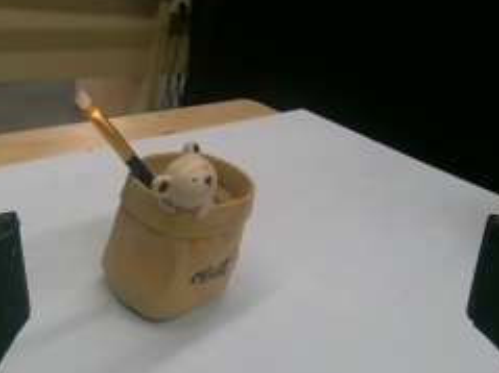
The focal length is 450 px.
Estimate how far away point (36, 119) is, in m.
2.133
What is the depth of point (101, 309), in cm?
26.5
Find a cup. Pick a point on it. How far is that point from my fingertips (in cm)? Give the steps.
Where the fingertips would meet: at (240, 231), depth ≈ 11.2 cm
Cup: at (176, 251), depth ≈ 24.0 cm
Forward = object depth - fingertip depth = 24.0 - 11.2 = 12.8 cm
Right of the fingertips ≈ -2.2 cm
Down from the fingertips ≈ 1.3 cm
Distance = √(forward² + right² + down²) = √(12.8² + (-2.2)² + 1.3²) = 13.1 cm
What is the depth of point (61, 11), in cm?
156.9
